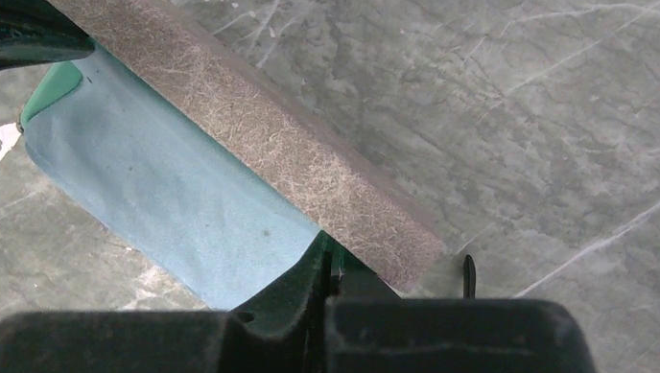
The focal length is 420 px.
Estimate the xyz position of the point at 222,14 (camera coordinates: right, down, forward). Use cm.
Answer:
(-4.8, -7.7, 18.9)

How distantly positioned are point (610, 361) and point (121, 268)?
22.7cm

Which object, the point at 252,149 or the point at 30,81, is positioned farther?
the point at 30,81

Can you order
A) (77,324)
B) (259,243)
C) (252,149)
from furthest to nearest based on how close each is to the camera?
1. (259,243)
2. (252,149)
3. (77,324)

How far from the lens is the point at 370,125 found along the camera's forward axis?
0.183 meters

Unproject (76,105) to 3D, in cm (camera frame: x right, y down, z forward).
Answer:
(-10.7, -3.4, 18.1)

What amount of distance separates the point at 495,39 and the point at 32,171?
0.221 meters

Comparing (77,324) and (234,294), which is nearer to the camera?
(77,324)

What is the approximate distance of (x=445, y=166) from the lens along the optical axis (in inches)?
7.10

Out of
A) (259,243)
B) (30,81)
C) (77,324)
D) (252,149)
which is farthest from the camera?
(30,81)

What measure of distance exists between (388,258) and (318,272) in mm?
17

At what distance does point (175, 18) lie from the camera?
10.6 centimetres

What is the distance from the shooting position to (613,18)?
16.9cm

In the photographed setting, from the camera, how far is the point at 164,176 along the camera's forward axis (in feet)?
0.588

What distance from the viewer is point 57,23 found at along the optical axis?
14.6 cm

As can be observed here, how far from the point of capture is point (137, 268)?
19.9cm

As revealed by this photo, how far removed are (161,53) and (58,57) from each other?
78 millimetres

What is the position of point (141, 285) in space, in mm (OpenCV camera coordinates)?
(-88, 46, 199)

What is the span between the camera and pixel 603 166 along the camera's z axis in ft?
0.566

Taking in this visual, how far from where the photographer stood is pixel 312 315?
0.076 meters

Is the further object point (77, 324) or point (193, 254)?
point (193, 254)

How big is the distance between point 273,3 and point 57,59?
8.8cm

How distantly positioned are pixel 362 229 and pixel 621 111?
0.143 meters
